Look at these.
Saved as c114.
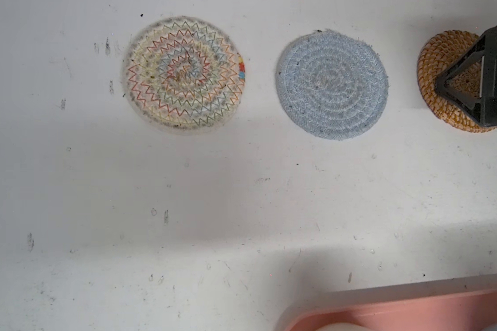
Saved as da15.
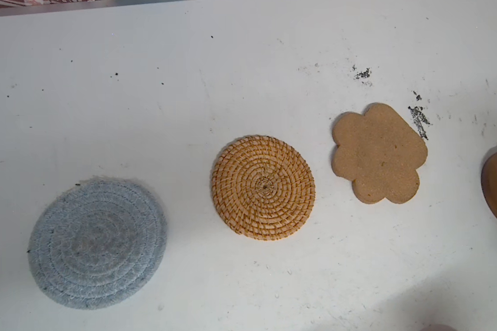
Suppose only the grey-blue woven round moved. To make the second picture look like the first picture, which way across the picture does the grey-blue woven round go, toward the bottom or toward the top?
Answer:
toward the top
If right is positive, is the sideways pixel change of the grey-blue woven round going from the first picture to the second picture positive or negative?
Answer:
negative
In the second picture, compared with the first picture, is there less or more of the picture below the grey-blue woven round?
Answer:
less
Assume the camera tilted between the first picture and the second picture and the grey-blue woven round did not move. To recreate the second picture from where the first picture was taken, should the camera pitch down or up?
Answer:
up
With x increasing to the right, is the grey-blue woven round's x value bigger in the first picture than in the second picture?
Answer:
yes
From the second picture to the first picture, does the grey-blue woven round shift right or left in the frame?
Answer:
right
